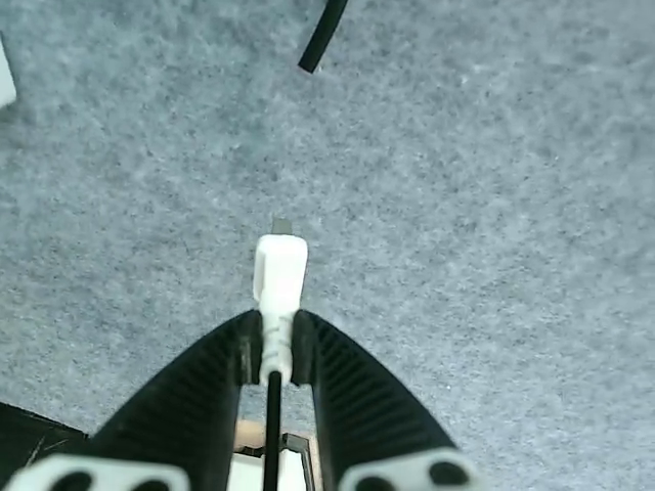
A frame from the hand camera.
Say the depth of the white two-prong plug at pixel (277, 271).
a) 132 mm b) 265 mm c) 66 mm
a
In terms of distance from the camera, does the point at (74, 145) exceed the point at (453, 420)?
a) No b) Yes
a
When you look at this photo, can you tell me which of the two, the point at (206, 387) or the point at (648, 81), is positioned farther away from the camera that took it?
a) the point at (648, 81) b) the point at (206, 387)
a
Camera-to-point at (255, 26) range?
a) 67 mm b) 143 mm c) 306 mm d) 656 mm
b
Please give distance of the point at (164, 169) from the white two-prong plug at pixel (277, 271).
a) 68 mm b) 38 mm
a
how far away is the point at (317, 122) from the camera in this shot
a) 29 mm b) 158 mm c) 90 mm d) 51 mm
b
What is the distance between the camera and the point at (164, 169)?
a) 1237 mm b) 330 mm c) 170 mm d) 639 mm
c
